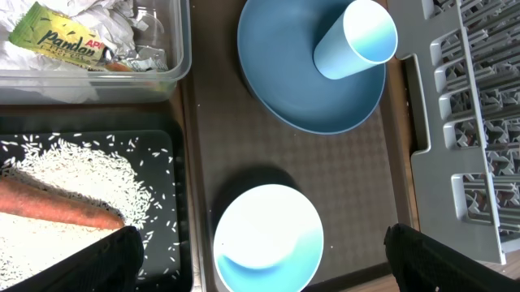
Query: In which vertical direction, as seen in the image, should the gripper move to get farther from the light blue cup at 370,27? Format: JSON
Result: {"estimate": "down"}
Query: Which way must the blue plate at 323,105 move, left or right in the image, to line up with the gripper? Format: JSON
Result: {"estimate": "left"}
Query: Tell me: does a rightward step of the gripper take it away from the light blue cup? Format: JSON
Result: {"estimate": false}
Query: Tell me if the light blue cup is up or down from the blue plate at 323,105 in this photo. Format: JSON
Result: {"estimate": "up"}
